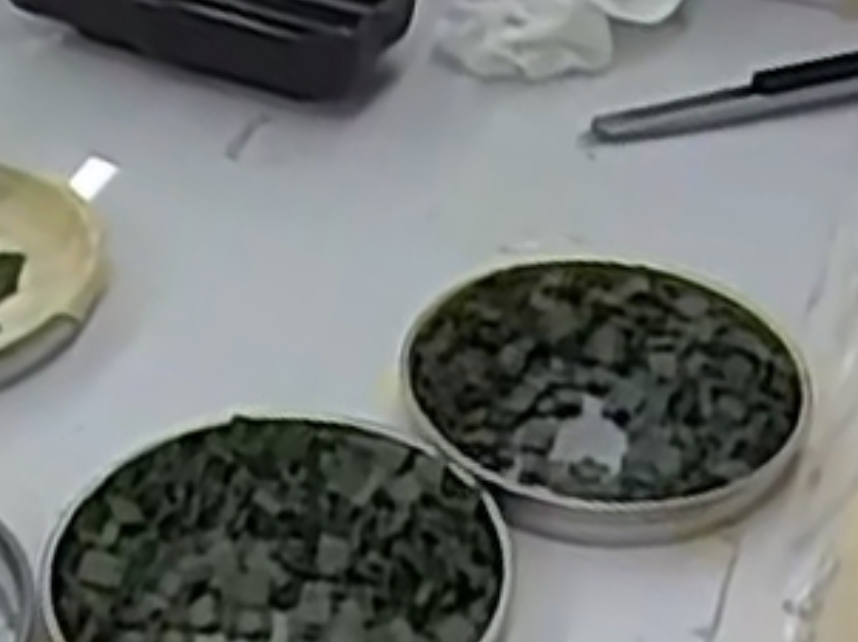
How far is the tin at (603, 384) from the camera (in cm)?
38.0
